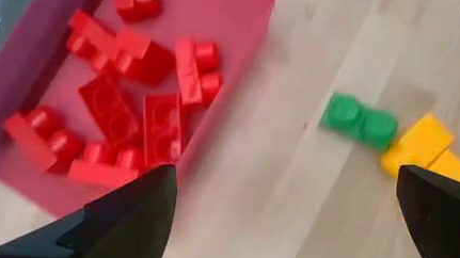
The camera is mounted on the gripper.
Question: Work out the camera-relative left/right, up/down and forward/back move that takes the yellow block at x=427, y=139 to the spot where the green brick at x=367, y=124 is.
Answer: left 0.052 meters, up 0.013 meters, back 0.001 meters

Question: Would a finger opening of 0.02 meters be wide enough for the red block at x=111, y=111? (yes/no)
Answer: no

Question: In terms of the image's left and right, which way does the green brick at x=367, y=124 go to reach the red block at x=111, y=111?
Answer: left

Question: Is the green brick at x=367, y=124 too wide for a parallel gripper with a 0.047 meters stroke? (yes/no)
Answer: no

